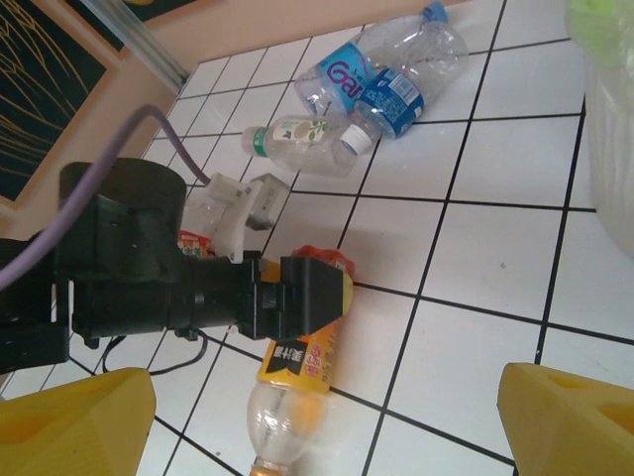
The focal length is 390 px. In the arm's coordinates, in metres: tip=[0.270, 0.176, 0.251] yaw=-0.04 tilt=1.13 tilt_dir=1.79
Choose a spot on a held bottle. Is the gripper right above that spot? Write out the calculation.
Held bottle: pixel (297, 367)
Spot straight below the gripper: (489, 463)
Error right in the image: about -0.120 m
Error up in the image: about 0.070 m
Image right, in the arm's axes = (cos(yaw), sin(yaw)) = (cos(-0.04), sin(-0.04)) = (0.999, -0.040)
Image up, in the arm's axes = (-sin(yaw), cos(yaw)) = (0.040, 0.999)
Move = error right * image right + error up * image up = -0.120 * (0.999, -0.040) + 0.070 * (0.040, 0.999) = (-0.117, 0.075) m
Goal = tip + move = (0.270, 0.176) + (-0.117, 0.075) = (0.153, 0.251) m
Length of the move = sqrt((-0.117)^2 + 0.075^2) = 0.139 m
Lined up (within 0.02 m)? 0.139 >= 0.02, so no
